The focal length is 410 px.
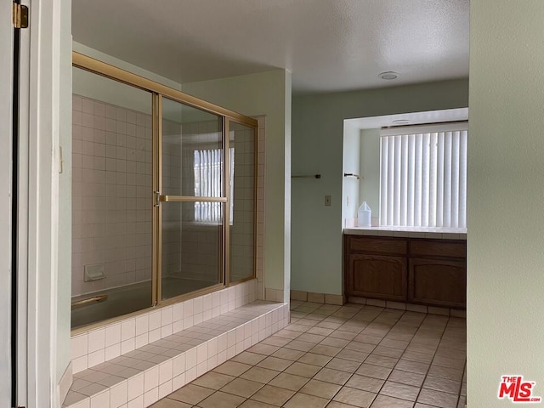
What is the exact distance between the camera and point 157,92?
8.69ft

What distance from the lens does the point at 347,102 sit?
432 cm

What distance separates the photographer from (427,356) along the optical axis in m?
2.91

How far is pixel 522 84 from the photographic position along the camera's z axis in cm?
105

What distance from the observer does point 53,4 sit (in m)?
1.57

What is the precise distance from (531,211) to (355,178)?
379 cm

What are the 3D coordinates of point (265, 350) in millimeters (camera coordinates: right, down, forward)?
(-46, 1063, 2986)

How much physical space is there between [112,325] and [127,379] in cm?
37

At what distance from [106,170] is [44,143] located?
1.88 m

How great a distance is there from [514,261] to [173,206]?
93.4 inches

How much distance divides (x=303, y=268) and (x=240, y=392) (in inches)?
90.9

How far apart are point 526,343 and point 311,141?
3622 mm

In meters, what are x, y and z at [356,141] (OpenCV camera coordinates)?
(0.99, -0.73, 4.84)

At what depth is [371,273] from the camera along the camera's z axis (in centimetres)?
427

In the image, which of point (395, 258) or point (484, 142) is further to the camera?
point (395, 258)

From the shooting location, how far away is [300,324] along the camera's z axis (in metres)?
3.67

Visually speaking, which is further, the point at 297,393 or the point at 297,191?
the point at 297,191

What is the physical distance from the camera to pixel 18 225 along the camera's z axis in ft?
4.94

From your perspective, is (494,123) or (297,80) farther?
(297,80)

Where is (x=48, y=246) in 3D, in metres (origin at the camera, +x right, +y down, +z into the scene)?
(-0.83, 0.16, 1.54)

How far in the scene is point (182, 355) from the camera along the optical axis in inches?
93.8

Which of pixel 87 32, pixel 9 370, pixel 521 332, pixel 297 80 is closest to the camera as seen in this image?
pixel 521 332

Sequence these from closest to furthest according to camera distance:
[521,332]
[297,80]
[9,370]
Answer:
[521,332]
[9,370]
[297,80]
